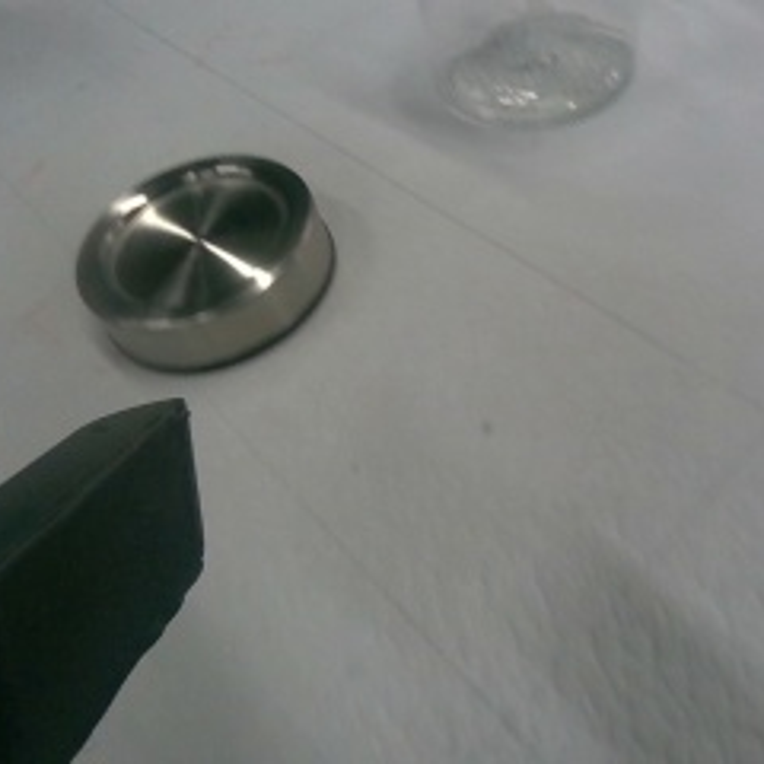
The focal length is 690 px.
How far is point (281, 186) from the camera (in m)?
0.21
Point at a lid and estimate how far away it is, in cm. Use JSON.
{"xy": [205, 259], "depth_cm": 19.5}
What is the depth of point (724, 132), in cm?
22.5
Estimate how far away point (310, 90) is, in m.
0.27
